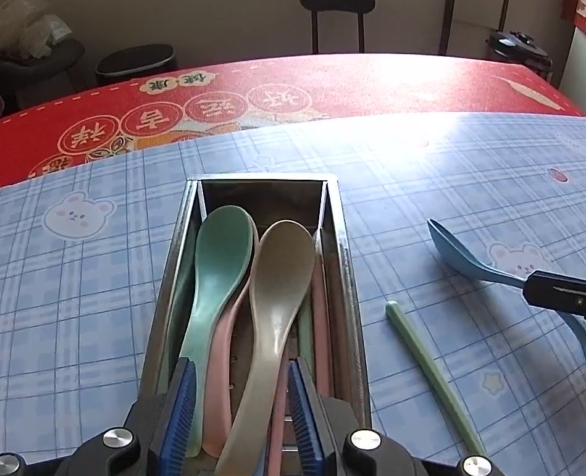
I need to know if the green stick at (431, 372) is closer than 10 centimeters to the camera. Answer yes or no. no
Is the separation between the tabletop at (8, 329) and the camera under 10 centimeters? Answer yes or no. no
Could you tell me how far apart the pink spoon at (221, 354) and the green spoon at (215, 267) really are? 5.2 centimeters
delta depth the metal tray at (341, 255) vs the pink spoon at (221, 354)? 2.6 centimeters
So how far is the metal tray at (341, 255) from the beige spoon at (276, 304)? 4.3 centimeters
